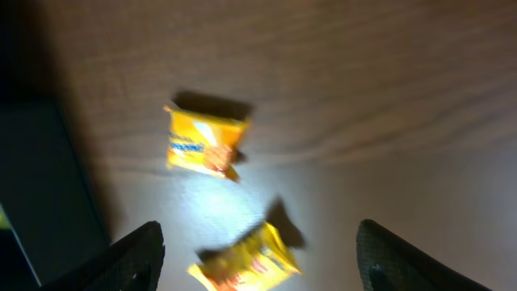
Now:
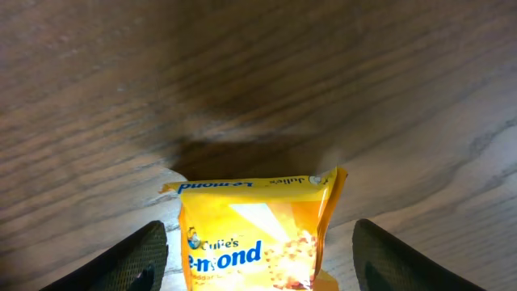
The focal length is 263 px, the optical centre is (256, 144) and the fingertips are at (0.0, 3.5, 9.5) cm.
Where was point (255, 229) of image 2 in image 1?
[203, 137]
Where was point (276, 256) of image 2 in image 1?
[210, 153]
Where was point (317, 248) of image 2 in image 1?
[230, 154]
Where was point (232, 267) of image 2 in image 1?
[188, 152]
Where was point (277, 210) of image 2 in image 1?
[215, 131]
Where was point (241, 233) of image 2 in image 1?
[196, 137]
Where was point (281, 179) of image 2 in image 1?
[221, 118]
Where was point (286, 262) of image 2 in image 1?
[214, 157]
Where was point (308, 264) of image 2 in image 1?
[224, 161]
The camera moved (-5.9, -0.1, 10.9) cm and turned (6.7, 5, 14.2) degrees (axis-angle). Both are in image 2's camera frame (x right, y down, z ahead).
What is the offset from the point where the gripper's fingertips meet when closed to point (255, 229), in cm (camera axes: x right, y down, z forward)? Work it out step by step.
Match in image 1: (203, 137)
Lens distortion: small
With the camera's turn undone = (203, 137) rotated by (-6.7, -5, -14.2) degrees = (182, 184)
Disparity in x = 182 - 255 = -73 px
Pixels from centre = 182 - 256 = -74 px
Depth = (focal length · move right - pixels from centre · move ahead) / disparity = (263 · (-5.9) - (-74) · 10.9) / (-73) = (-1551.7 - (-806.6)) / (-73) = -745.1 / (-73) = 10.2 cm
Right of the camera = (x - centre x) · depth / focal length = (255 - 256) · 10.2 / 263 = 0.0 cm
Down from the camera = (y - centre y) · depth / focal length = (229 - 144) · 10.2 / 263 = 3.3 cm
Offset = (right, down, depth) - fingertips = (0.0, 3.3, 10.2) - (0.0, 3.5, 9.5) = (0.0, -0.2, 0.7) cm
Between the fingers? maybe
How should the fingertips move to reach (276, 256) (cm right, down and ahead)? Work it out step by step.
Match in image 1: (210, 153)
Lens distortion: small
With the camera's turn undone = (210, 153) rotated by (-6.7, -5, -14.2) degrees = (193, 199)
Disparity in x = 193 - 276 = -83 px
Pixels from centre = 193 - 256 = -63 px
Depth = (focal length · move right - pixels from centre · move ahead) / disparity = (263 · (-5.9) - (-63) · 10.9) / (-83) = (-1551.7 - (-686.7)) / (-83) = -865 / (-83) = 10.4 cm
Right of the camera = (x - centre x) · depth / focal length = (276 - 256) · 10.4 / 263 = 0.8 cm
Down from the camera = (y - centre y) · depth / focal length = (256 - 144) · 10.4 / 263 = 4.4 cm
Offset = (right, down, depth) - fingertips = (0.8, 4.4, 10.4) - (0.0, 3.5, 9.5) = (0.8, 0.9, 0.9) cm
Between the fingers? maybe
